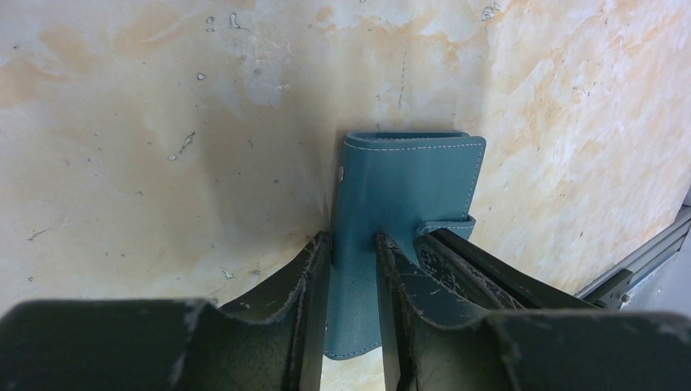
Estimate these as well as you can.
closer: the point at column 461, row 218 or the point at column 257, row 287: The point at column 257, row 287
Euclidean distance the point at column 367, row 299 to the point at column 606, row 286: 15.0 inches
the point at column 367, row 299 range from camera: 6.6 inches
